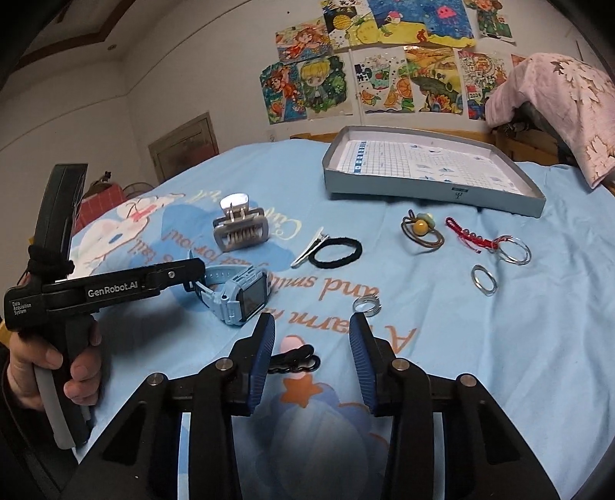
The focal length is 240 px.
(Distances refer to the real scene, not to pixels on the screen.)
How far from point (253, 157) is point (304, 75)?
38.06 inches

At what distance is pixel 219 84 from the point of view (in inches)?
45.45

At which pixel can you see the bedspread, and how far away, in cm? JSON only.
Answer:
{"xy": [481, 365], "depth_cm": 10.1}

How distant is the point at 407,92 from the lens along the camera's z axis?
860 mm

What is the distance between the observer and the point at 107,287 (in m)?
0.102

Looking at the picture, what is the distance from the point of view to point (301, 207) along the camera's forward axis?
1.057 ft

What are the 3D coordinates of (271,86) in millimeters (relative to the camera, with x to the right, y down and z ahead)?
(-220, -993, 1082)

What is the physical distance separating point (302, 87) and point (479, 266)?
1286mm

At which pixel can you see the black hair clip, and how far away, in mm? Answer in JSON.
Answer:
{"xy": [296, 362], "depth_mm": 128}

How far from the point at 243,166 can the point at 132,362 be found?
0.368 meters

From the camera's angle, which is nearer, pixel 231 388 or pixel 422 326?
pixel 231 388

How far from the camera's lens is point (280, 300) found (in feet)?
0.625

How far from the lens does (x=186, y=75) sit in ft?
3.826

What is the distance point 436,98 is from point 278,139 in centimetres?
92.0

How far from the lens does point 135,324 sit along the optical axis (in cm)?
16.3

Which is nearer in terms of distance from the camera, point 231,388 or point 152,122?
point 231,388

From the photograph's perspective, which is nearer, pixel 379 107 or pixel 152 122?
pixel 379 107

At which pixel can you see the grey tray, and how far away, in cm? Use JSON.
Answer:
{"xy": [431, 192], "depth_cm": 26.8}

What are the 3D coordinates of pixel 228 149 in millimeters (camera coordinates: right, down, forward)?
(-557, -759, 1436)

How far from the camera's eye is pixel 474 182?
0.995ft
